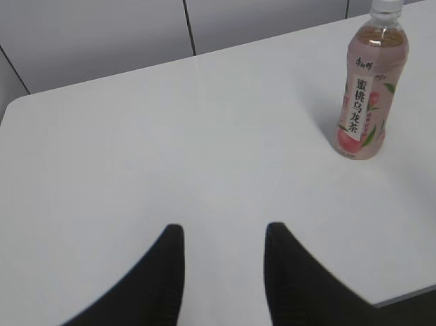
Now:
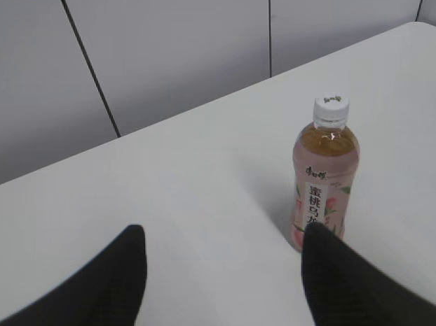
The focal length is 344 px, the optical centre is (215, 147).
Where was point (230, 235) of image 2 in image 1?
[280, 134]
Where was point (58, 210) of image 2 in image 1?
[141, 101]
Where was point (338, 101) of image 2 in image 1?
out of view
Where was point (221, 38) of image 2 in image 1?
out of view
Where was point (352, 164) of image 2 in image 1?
[399, 58]
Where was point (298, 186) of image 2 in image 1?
[347, 83]
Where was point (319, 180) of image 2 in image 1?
[366, 71]
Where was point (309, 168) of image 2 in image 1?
[359, 59]
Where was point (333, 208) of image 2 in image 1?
[375, 104]
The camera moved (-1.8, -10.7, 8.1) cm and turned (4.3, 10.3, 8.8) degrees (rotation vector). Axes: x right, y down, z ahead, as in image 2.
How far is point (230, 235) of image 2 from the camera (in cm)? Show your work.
Match in image 1: (280, 134)
Lens distortion: small
With the camera's turn undone = (280, 134) rotated by (-4.3, -10.3, -8.8) degrees = (217, 155)
Shift in y = 155 - 235 = -80 px
Pixels from centre = 155 - 147 = 8 px
Depth = (focal length · move down - pixels from centre · move ahead) / shift = (344 · (-10.7) - 8 · 8.1) / (-80) = (-3680.8 - 64.8) / (-80) = -3745.6 / (-80) = 46.8 cm
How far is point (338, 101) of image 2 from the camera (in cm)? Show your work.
Match in image 1: out of view, so can't triangulate
Estimated depth ≈ 30.9 cm
